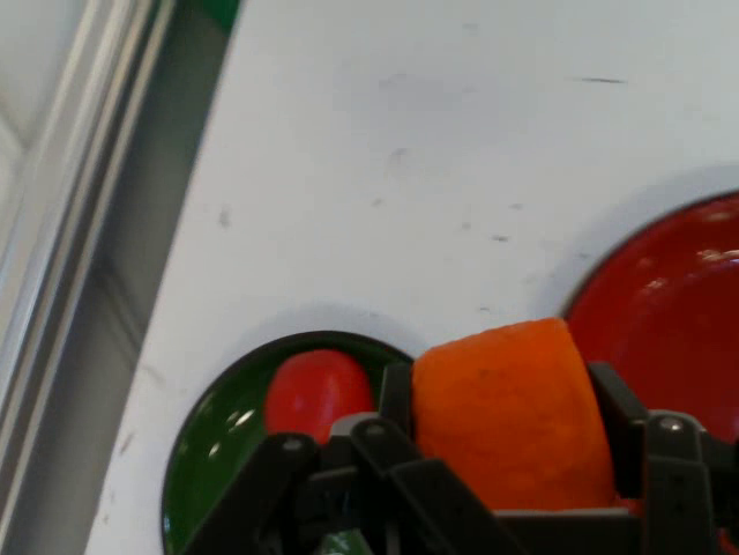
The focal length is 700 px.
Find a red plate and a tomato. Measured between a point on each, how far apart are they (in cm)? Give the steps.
Red plate: at (670, 289), depth: about 42.4 cm
Tomato: at (315, 391), depth: about 40.8 cm
Offset in the image plane: about 22.1 cm
Depth offset = 42.4 - 40.8 = 1.6 cm
Straight-line distance = sqrt(offset in the image plane^2 + depth offset^2) = sqrt(22.1^2 + 1.6^2) = 22.2 cm
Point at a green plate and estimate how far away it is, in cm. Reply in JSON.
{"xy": [214, 445], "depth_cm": 48.6}
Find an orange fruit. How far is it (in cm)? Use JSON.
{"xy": [509, 415], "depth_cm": 15.4}
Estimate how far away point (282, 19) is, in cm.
57.4
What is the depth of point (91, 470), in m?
0.643
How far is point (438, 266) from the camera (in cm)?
47.9
